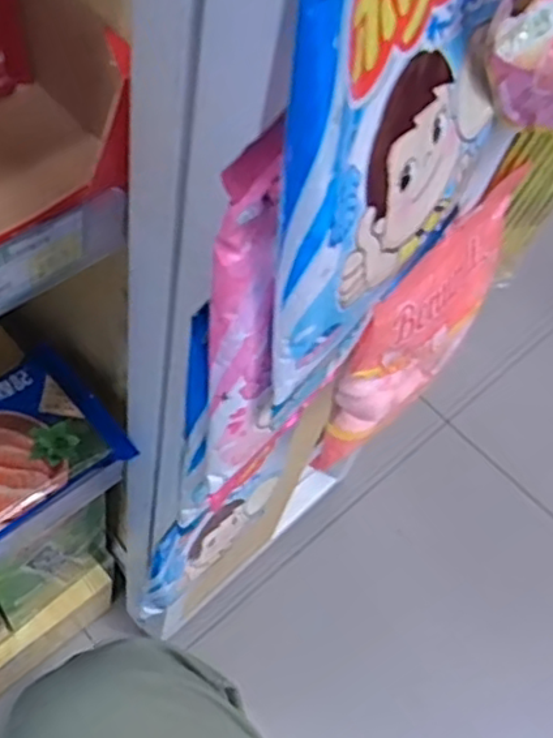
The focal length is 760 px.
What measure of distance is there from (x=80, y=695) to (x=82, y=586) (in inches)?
12.37

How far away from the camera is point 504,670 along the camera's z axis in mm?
1117

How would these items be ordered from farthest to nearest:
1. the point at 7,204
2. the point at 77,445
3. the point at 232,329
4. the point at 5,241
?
the point at 77,445, the point at 7,204, the point at 5,241, the point at 232,329

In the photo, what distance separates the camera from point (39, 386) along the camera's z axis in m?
0.528

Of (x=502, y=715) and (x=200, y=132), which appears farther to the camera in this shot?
(x=502, y=715)

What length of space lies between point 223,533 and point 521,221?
0.295 m

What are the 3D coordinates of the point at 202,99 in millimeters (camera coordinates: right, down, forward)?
(-27, -95, 266)

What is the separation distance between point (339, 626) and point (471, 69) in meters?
0.966

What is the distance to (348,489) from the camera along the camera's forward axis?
1.095 metres

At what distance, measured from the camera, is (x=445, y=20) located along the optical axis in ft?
0.819

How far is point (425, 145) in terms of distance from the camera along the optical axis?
267mm

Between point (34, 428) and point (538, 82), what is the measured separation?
0.367 metres

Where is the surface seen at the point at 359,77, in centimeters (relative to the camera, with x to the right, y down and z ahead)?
(2.1, -7.8, 20.9)

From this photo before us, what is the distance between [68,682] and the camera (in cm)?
51.8

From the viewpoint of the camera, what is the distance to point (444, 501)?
1103 millimetres

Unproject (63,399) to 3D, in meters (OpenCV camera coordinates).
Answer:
(-0.152, 0.022, 0.526)

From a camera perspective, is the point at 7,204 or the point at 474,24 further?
the point at 7,204

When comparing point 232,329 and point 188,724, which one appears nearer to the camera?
point 232,329

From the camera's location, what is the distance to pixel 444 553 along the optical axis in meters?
1.107

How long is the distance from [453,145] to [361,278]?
64mm

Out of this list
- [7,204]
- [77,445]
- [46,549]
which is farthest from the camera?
[46,549]

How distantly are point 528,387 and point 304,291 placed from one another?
123.7cm

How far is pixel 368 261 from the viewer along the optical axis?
265 mm
